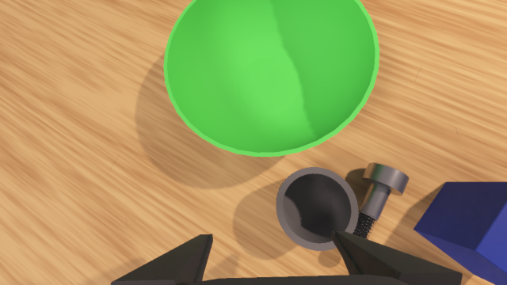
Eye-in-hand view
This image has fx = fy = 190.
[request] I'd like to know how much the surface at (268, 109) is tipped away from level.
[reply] 0 degrees.
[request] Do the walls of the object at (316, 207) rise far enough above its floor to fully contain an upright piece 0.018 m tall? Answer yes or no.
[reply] Yes.
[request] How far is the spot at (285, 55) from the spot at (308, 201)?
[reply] 0.153 m.
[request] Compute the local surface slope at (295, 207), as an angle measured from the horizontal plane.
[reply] 0 degrees.
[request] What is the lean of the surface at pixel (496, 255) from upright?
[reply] 90 degrees.
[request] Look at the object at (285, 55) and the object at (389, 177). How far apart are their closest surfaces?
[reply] 0.049 m.
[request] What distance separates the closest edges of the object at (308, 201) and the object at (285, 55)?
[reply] 0.013 m.
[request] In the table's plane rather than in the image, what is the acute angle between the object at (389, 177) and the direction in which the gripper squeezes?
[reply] 59 degrees.
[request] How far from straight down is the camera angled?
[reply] 13 degrees.
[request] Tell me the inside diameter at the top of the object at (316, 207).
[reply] 0.048 m.
